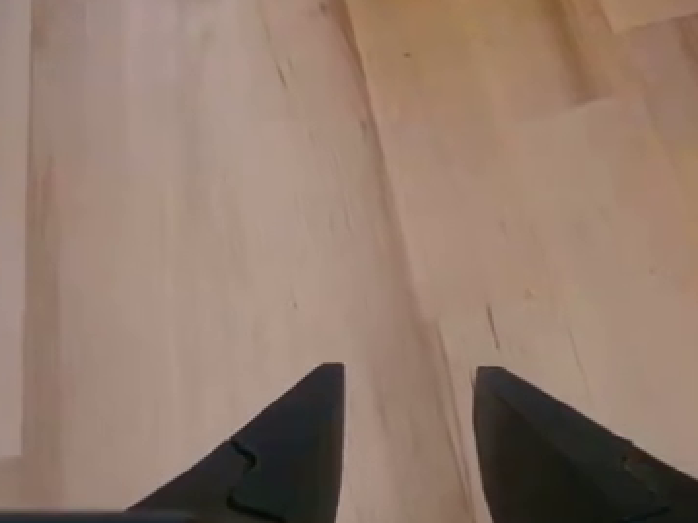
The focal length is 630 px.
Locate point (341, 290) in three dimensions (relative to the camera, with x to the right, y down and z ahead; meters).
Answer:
(-0.002, 0.010, 0.210)

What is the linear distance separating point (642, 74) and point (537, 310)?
9.6cm

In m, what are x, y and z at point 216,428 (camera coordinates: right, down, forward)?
(-0.042, 0.053, 0.199)

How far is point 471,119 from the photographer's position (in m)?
0.227

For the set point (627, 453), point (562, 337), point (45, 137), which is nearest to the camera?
point (627, 453)

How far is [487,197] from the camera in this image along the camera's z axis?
0.214 meters

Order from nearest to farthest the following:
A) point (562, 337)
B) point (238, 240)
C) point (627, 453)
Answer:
point (627, 453)
point (562, 337)
point (238, 240)

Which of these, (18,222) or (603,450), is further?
(18,222)

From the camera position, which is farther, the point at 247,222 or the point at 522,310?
the point at 247,222

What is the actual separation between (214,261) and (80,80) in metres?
0.109

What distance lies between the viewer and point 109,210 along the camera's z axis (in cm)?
23.9

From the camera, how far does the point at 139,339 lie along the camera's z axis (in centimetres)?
21.6

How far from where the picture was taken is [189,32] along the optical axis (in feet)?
0.877

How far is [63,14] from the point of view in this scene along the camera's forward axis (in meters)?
0.285

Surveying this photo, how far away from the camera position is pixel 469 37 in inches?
9.50

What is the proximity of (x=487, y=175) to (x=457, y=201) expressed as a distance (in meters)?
0.014

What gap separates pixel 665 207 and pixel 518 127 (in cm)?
5.6

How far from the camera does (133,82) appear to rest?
0.262 metres

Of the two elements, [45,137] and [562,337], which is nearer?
[562,337]

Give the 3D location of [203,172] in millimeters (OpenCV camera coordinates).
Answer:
(-54, -33, 238)

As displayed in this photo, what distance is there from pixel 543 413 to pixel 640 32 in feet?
0.643

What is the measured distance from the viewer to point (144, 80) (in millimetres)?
261

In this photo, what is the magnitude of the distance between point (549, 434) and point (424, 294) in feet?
0.425
